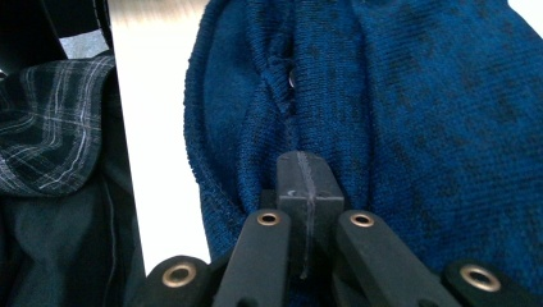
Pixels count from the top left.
how far between the small metal snap located at (x=292, y=77) and the point at (x=270, y=188)
(Unit: inches) A rough figure will do. Number only.
2

What's the z-distance of the small metal snap located at (x=292, y=77) from the camera in inches? A rough figure will do. Number only.
5

Does the point at (x=535, y=108) lie beyond 2 in of the camera? Yes or no?
yes

Determine the distance from the point at (x=194, y=100) to the point at (x=497, y=70). (Unit: inches) A rough figure will do. Number only.
5

Compute the depth of the point at (x=310, y=113) in camera coordinates. (Unit: inches) A rough figure will do. Number only.
4

What's the distance between the point at (x=370, y=87) and the point at (x=535, y=108) in inches? A rough figure will do. Number only.
2

Which lies at the greater depth: the point at (x=336, y=40) or the point at (x=497, y=70)?
point at (x=336, y=40)

